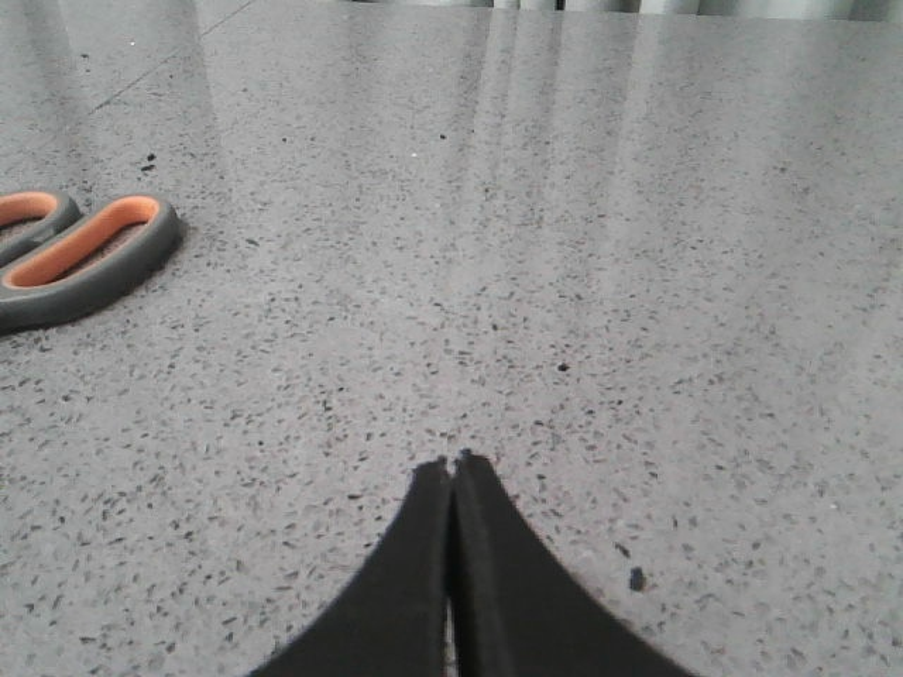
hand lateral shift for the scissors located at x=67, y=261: Left by 13 cm.
